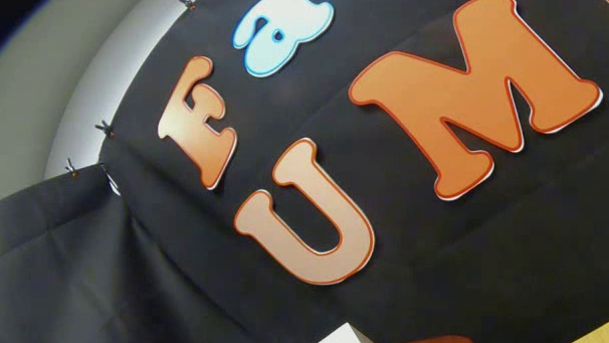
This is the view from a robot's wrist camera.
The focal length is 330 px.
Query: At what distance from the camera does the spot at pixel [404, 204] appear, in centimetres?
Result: The depth is 55.9 centimetres.
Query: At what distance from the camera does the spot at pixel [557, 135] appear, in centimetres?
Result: The depth is 40.9 centimetres.
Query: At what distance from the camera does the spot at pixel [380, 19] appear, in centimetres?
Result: The depth is 53.7 centimetres.
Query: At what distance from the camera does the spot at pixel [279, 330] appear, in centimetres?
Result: The depth is 79.0 centimetres.
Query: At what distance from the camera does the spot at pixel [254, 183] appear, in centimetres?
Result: The depth is 72.3 centimetres.
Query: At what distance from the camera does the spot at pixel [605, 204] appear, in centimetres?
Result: The depth is 37.0 centimetres.
